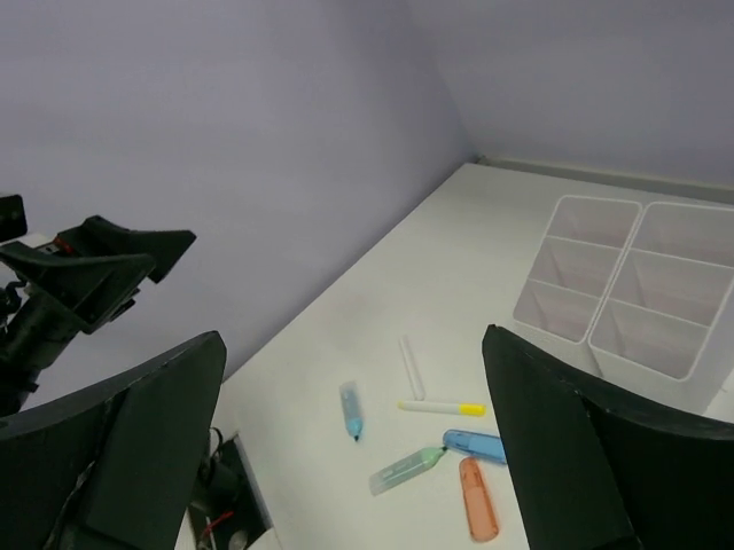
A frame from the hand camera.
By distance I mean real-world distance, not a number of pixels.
**The spot at (22, 444) to the spot at (458, 463), how far?**
19.9 inches

**Looking at this photo, is the spot at (491, 346) or the spot at (204, 323) farther from where the picture was taken?**
the spot at (204, 323)

**Is the spot at (513, 109) nearer the camera than the spot at (22, 444), or is it the reverse?**
the spot at (22, 444)

**What's the range from the camera to the spot at (458, 463)?**
20.0 inches

